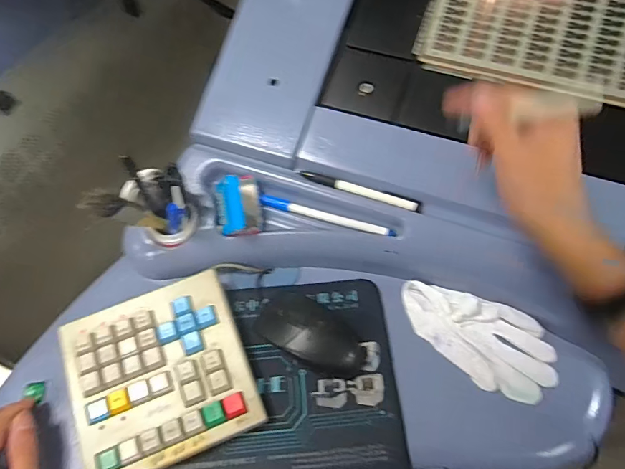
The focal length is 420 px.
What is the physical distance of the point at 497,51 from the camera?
436 mm

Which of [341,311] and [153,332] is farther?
[341,311]

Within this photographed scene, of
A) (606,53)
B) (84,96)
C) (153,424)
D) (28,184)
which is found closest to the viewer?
(153,424)

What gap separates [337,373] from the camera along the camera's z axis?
1.314 ft

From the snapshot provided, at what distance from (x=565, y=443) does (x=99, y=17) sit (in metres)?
1.012

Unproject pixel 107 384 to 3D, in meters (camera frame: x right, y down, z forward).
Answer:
(-0.187, 0.138, 0.375)

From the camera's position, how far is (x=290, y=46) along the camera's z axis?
0.474 meters

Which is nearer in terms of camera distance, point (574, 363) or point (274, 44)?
point (574, 363)

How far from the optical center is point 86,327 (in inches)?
15.73

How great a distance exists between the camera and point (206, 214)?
0.453 metres

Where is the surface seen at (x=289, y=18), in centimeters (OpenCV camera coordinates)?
(-2.5, -24.2, 48.0)

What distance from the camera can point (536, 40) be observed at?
0.431 m

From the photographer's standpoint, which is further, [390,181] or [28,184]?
[28,184]

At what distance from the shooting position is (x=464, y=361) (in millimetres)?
401

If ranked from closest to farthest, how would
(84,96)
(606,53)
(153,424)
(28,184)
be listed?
1. (153,424)
2. (606,53)
3. (28,184)
4. (84,96)

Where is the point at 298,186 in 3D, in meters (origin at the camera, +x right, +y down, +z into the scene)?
(-0.015, -0.050, 0.449)

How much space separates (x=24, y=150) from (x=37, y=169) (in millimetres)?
41

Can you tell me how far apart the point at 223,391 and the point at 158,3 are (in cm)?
84.5

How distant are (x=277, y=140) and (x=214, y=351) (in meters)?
0.230

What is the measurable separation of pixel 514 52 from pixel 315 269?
30.5cm

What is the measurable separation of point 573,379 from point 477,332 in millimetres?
113

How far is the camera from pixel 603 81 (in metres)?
0.408

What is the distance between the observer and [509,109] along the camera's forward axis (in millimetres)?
298
